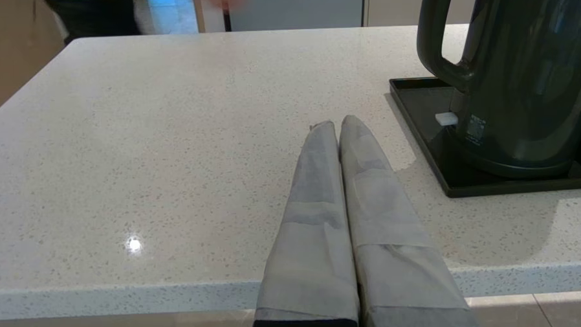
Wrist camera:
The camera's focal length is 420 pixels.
What distance is there between the kettle at pixel (537, 37) and the spot at pixel (2, 22)? Report lengths in m. A rough figure will do. They're about 2.0 metres apart.
What distance is there between the spot at pixel (268, 9) and the spot at pixel (407, 15)? Report lengths in m. A rough figure will do. They're about 0.7 metres apart.
What distance is there between the spot at pixel (31, 166) and the spot at pixel (260, 46)? Report lengths in m. A rough figure will do. They're about 0.4 metres apart.
What distance is there between the spot at pixel (400, 1) and the spot at pixel (168, 203)? Report lengths in m. A rough figure will do. They're about 2.0 metres apart.
What is the depth value of the spot at pixel (168, 203)? Report lengths in m. A rough figure will do. 0.4 metres from the camera.
farther from camera: the spot at pixel (31, 166) or the kettle at pixel (537, 37)? The spot at pixel (31, 166) is more distant.
Depth ordering question: the spot at pixel (2, 22) in front of the spot at pixel (407, 15) relative to the camera? Yes
Range to the spot at pixel (260, 46)? Report lengths in m. A rough figure will do. Looks like 0.8 metres.
